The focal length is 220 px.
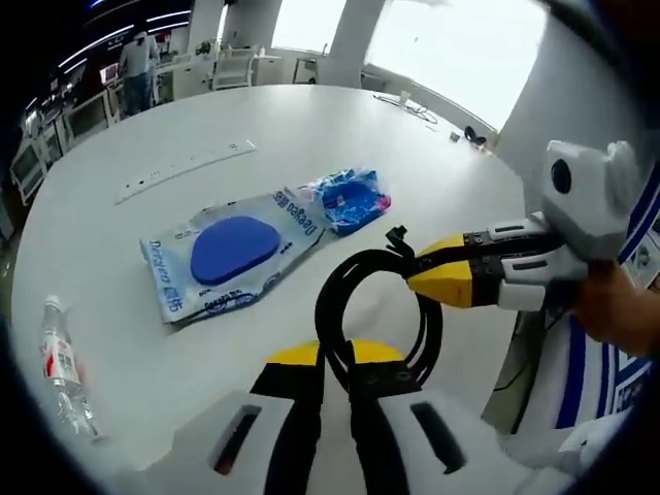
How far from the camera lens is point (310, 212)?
0.874 feet

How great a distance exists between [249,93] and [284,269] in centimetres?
79.8

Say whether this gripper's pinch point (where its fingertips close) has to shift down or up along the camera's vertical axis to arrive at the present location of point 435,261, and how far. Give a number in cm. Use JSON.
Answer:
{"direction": "up", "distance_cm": 3.8}

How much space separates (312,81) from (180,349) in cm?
311.8

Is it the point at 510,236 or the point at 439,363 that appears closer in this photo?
the point at 510,236

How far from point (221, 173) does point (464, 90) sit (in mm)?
2281

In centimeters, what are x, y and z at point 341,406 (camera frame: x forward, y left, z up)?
(16.0, -0.5, -14.9)

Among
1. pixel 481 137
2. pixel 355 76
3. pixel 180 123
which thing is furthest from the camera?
pixel 355 76

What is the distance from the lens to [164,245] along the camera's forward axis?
0.191 meters

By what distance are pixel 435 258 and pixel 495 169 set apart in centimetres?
112.4

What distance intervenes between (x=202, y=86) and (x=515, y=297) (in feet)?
10.810

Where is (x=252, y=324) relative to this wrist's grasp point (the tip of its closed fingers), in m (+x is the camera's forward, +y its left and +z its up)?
(0.066, 0.079, -0.027)

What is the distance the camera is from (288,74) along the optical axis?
2.445 m

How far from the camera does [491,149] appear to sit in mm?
1060

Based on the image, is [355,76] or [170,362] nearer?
[170,362]

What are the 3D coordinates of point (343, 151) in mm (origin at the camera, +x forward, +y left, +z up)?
(453, -18, 210)

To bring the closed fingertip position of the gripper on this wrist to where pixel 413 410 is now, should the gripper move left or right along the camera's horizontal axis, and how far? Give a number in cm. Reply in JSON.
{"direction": "right", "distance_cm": 2.7}

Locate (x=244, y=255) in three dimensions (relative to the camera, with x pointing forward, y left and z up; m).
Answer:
(0.224, 0.100, -0.011)

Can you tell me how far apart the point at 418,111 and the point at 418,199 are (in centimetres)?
108.8

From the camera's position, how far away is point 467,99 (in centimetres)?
145.5

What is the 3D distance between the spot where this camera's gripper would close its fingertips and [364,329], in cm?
10.5

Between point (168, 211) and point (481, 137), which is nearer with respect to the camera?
point (168, 211)

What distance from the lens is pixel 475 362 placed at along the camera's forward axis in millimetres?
212

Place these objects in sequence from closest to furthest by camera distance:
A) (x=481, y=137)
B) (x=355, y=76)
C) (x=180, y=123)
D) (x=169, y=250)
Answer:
(x=169, y=250) < (x=180, y=123) < (x=481, y=137) < (x=355, y=76)

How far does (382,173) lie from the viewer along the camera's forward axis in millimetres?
427

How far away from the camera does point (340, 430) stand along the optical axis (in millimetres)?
144

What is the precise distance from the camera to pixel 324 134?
0.488 meters
